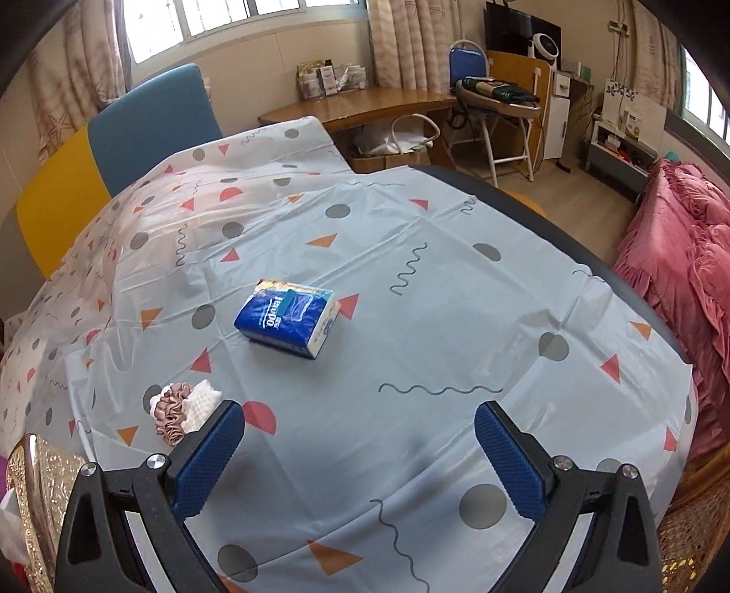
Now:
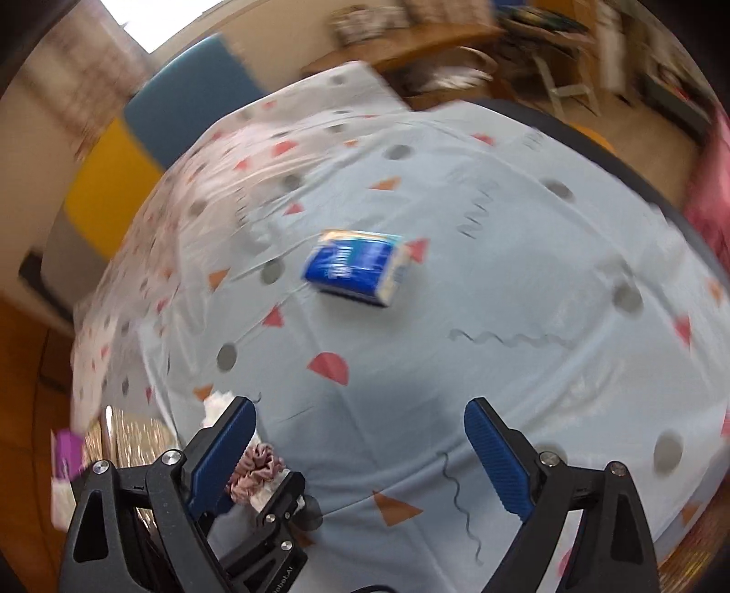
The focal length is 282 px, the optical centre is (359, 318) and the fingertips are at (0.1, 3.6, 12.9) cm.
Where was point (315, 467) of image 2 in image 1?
[246, 517]
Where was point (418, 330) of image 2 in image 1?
[346, 382]
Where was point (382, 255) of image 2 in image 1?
[312, 307]
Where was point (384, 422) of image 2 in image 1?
[314, 472]
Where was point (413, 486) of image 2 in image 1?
[349, 533]
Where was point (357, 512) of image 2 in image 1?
[293, 561]
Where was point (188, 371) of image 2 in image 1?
[112, 409]
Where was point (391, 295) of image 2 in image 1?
[320, 348]
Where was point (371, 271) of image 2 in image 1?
[301, 323]
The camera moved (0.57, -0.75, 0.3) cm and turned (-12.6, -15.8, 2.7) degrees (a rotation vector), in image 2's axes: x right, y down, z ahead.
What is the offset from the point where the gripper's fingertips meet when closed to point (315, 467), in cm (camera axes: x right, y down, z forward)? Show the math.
In image 1: (246, 517)
Lens distortion: too large to triangulate
Depth by eye ≈ 18.9 cm
Right of the camera ≈ -3.2 cm
Down from the camera ≈ 11.2 cm
From the fingertips = (right, down, depth) − fingertips = (-3.2, 11.2, 18.9) − (0.1, 3.6, 12.9) = (-3.3, 7.6, 6.0) cm
Would the fingertips close on that exact spot? no
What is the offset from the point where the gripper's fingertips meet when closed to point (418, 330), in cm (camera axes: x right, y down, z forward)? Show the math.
In image 1: (346, 382)
Lens distortion: too large to triangulate
Depth by eye ≈ 20.3 cm
Right of the camera ≈ 4.4 cm
Down from the camera ≈ 0.9 cm
From the fingertips = (right, down, depth) − fingertips = (4.4, 0.9, 20.3) − (0.1, 3.6, 12.9) = (4.3, -2.7, 7.4) cm
Would the fingertips close on that exact spot? no
